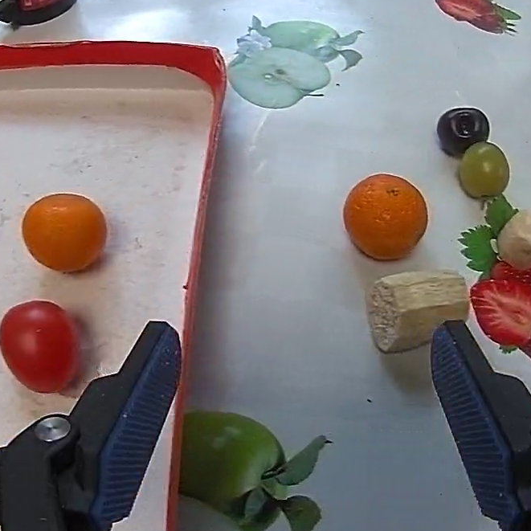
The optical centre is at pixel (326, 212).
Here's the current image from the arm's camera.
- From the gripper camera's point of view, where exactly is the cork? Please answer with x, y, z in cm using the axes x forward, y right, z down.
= (17.5, 4.1, 4.0)
